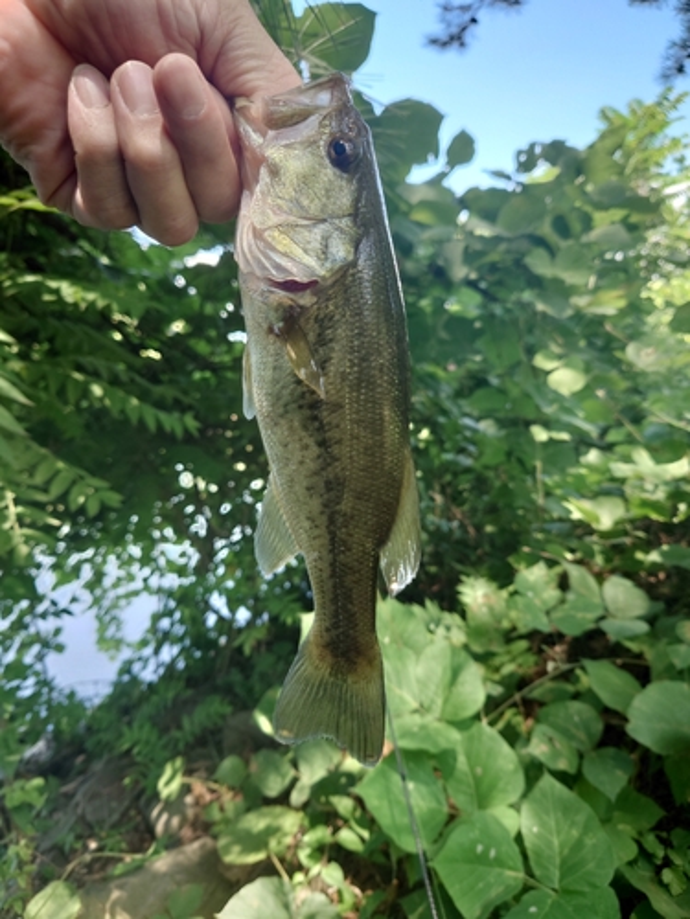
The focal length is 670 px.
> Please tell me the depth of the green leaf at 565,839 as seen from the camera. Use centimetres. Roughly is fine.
55
